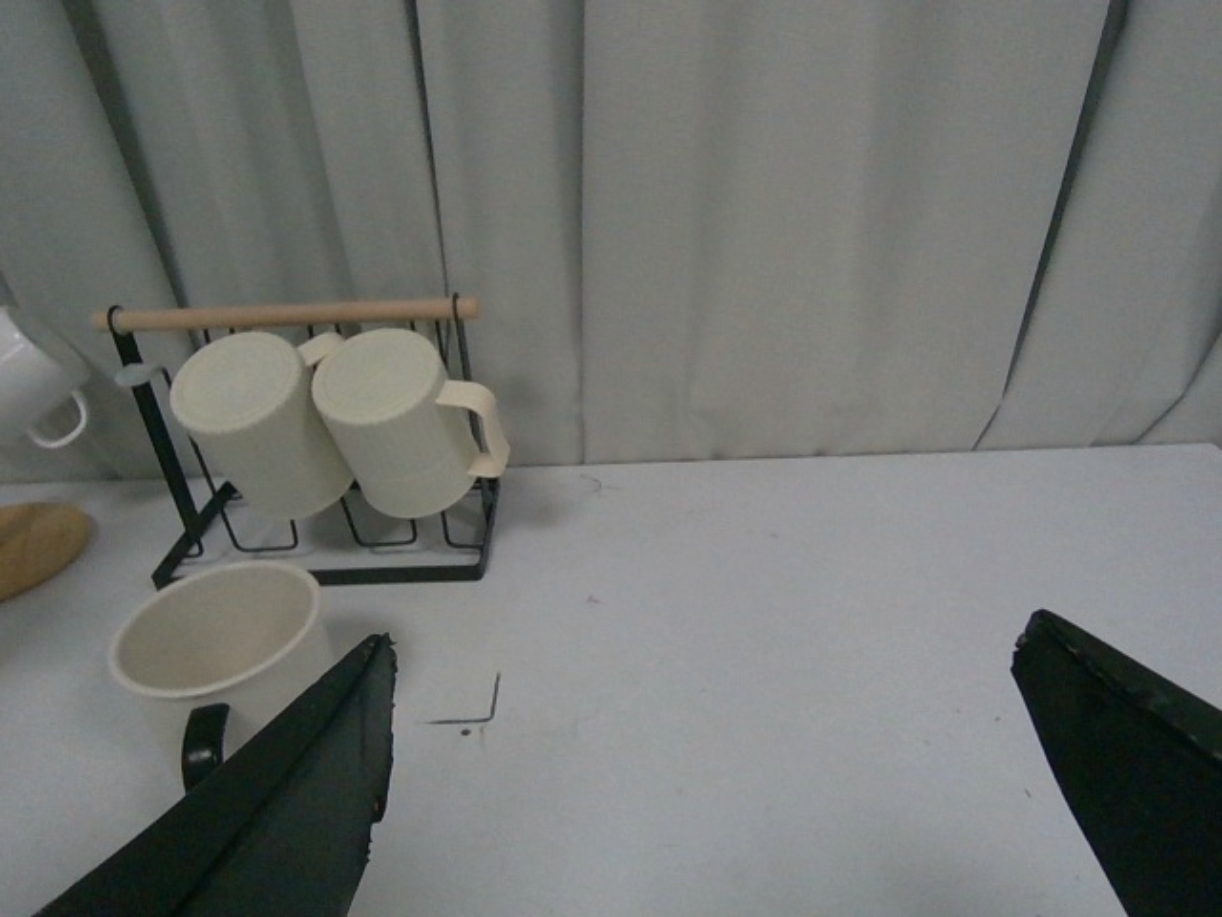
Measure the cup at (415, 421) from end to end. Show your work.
Actual span ≈ 11.6 cm
Endpoints: (368, 332), (457, 499)
Span in pixels = sqrt((457 - 368)^2 + (499 - 332)^2) = 189 px
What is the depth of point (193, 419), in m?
0.41
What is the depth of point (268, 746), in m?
0.08
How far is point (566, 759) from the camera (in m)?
0.39
